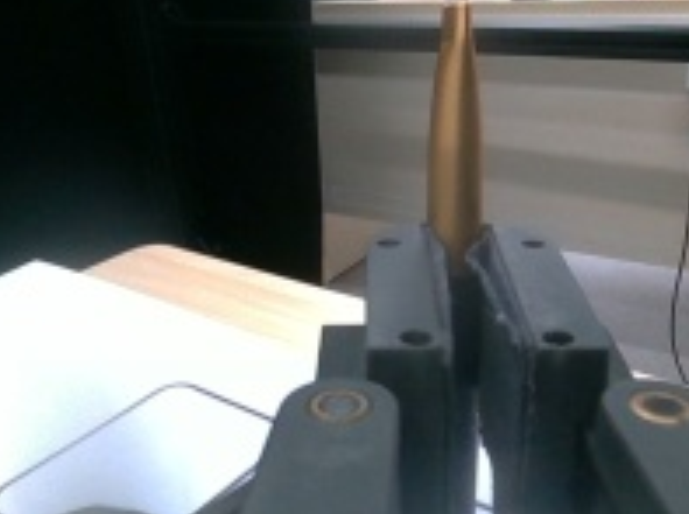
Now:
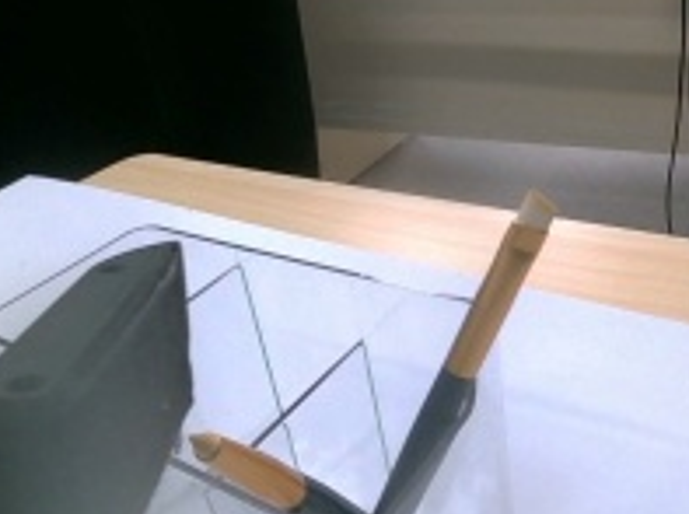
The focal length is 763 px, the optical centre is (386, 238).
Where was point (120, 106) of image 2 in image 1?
[129, 177]
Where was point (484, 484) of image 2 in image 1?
out of view
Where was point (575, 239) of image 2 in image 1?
hidden
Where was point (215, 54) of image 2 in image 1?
[229, 134]
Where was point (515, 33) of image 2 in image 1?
[528, 137]
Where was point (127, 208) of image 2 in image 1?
[133, 306]
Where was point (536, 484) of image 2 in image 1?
out of view
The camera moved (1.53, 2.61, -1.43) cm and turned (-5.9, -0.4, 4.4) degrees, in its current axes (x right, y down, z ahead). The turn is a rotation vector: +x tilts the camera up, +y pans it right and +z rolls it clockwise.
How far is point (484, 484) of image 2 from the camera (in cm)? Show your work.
In image 1: out of view, so can't triangulate
Estimated depth ≈ 17.6 cm
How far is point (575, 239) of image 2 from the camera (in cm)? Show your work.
In image 1: hidden, so can't triangulate
Estimated depth ≈ 42.3 cm
